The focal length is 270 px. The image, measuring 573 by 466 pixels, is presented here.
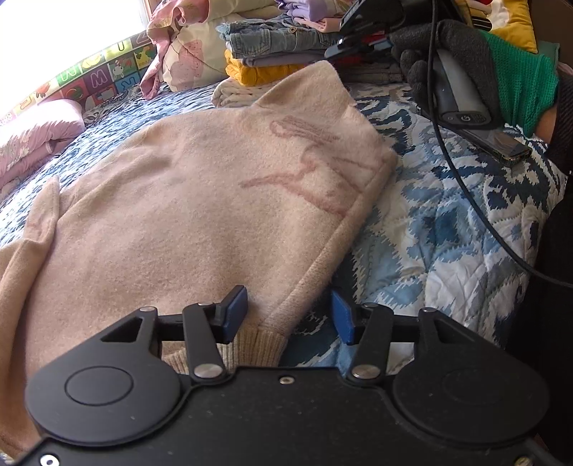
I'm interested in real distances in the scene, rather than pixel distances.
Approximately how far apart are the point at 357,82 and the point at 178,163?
1.344 ft

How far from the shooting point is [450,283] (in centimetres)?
14.0

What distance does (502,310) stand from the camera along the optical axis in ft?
0.397

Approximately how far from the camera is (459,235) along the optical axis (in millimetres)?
162

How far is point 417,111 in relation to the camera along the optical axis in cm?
31.7

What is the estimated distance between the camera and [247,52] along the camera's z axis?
366mm

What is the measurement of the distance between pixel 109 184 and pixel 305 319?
295 millimetres

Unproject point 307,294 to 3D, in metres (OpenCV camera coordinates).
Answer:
(0.011, 0.034, 0.140)

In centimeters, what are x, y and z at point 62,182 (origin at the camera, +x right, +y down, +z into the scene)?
(-50.6, -10.8, 43.2)

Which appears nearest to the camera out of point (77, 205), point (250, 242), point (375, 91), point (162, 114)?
point (250, 242)

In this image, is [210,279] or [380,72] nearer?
[210,279]

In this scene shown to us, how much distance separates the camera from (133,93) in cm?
124.1

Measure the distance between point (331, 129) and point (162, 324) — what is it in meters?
0.235

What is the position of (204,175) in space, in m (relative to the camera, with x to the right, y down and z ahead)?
(-0.086, -0.057, 0.263)

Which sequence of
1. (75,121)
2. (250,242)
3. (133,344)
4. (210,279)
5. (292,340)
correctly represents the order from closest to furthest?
(133,344)
(292,340)
(210,279)
(250,242)
(75,121)

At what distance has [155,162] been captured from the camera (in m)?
0.313

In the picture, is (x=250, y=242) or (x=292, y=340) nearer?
(x=292, y=340)

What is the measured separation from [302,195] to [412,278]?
0.100 meters

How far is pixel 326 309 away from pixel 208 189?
15.9 centimetres

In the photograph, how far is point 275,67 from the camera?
0.411 metres

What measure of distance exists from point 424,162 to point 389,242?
114 millimetres

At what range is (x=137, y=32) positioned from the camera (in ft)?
3.564

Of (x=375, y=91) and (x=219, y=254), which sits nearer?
(x=219, y=254)
